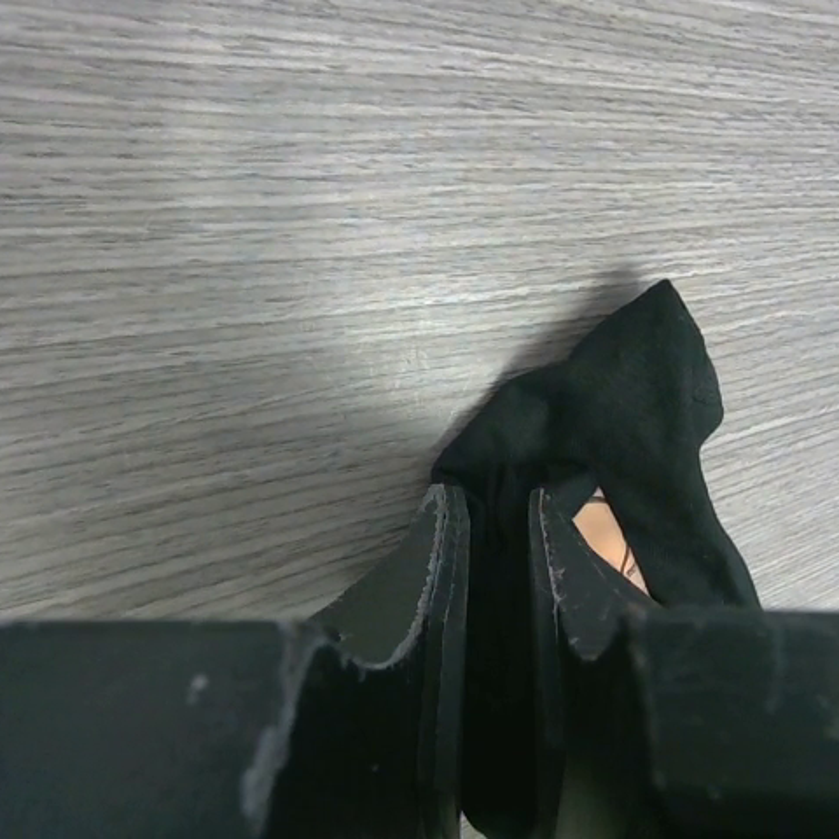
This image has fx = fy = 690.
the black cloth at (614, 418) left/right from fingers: 3 centimetres right
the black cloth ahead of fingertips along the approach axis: 3 centimetres
